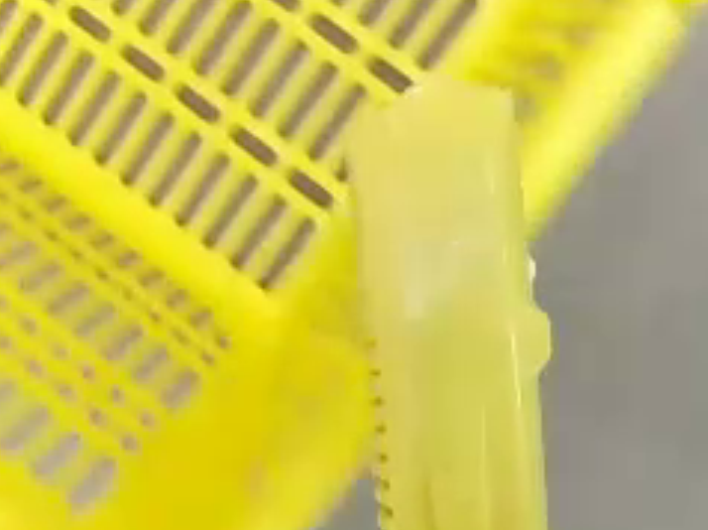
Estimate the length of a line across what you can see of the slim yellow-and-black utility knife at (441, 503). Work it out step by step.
Real size ≈ 2.1 cm
Endpoints: (382, 509), (545, 495)
Apparent size = √((545 - 382)² + (509 - 495)²) = 164 px
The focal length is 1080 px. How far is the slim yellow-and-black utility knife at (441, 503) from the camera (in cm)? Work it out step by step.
Distance from the camera = focal length × real size / apparent size = 1080 × 2.1 / 164 = 13.8 cm
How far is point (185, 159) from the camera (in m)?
0.42
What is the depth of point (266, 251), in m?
0.42
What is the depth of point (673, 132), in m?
0.40
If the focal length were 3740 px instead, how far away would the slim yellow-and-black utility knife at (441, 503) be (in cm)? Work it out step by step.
Distance from the camera = focal length × real size / apparent size = 3740 × 2.1 / 164 = 47.9 cm
